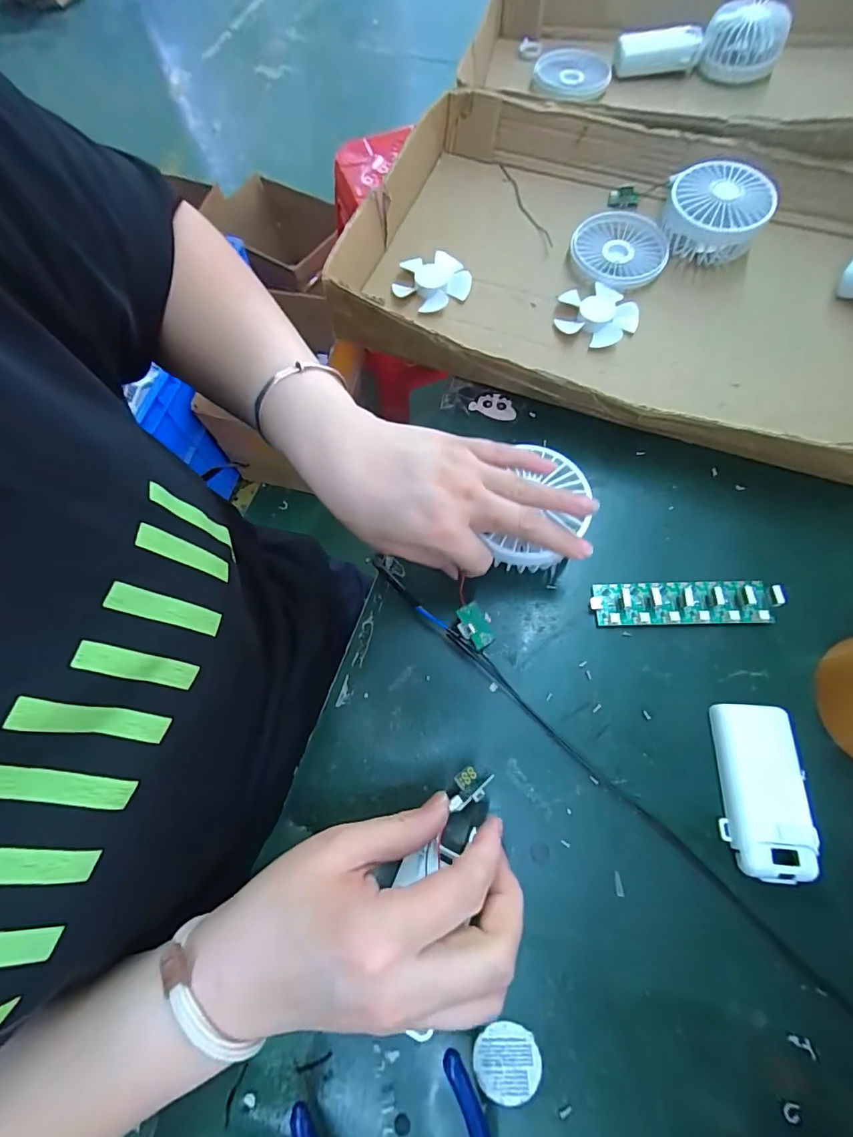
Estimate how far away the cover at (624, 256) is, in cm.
44.0
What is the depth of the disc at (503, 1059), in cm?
24.2
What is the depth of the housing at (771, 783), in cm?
27.9
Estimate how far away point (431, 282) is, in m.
0.429
